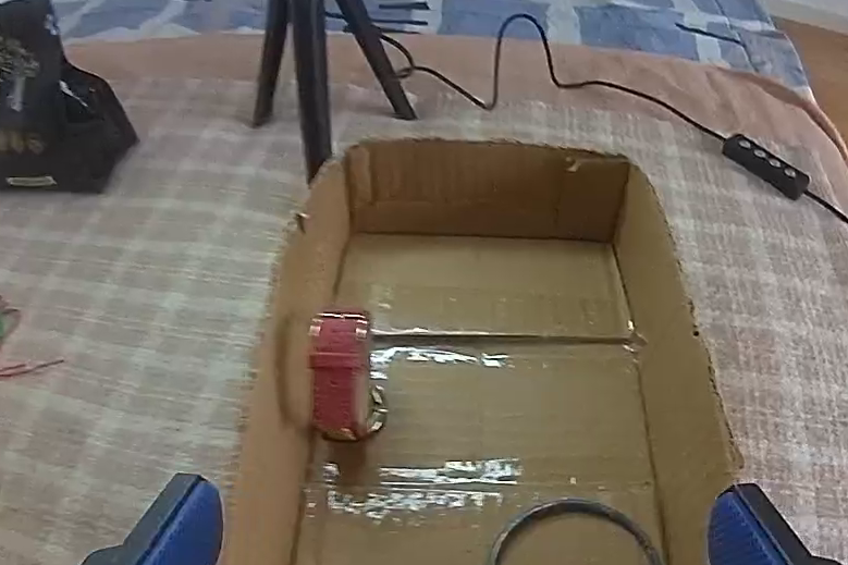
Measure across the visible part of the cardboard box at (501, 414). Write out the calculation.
True size: about 18.3 cm
Edge pixels: (248, 404), (725, 423)
Size in the image = sqrt((725 - 248)^2 + (423 - 404)^2) = 477 px
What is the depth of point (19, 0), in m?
0.325
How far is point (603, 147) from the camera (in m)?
0.463
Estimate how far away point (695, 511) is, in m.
0.242
